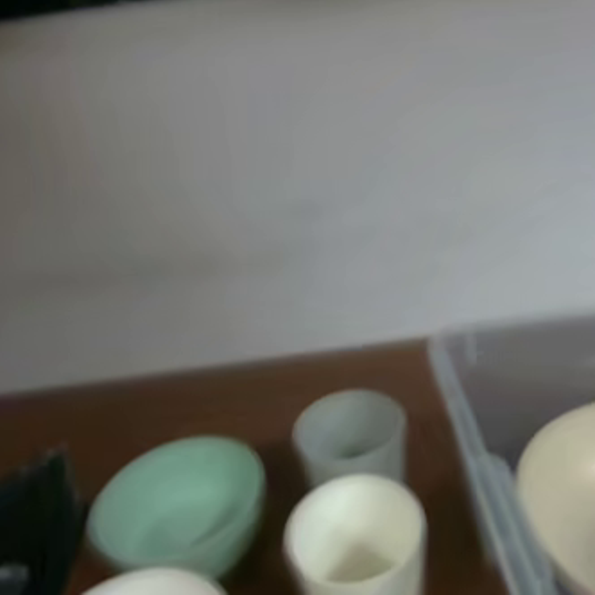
Operator: The green cup — how far ahead of the fingertips along the approach axis? In cm, please. Digits only.
Robot: 25.9
Operator: Which direction, up or down in its own view, must the hand go to point right at the green cup?
Robot: down
Operator: The green cup: left or right of the hand?
Robot: left
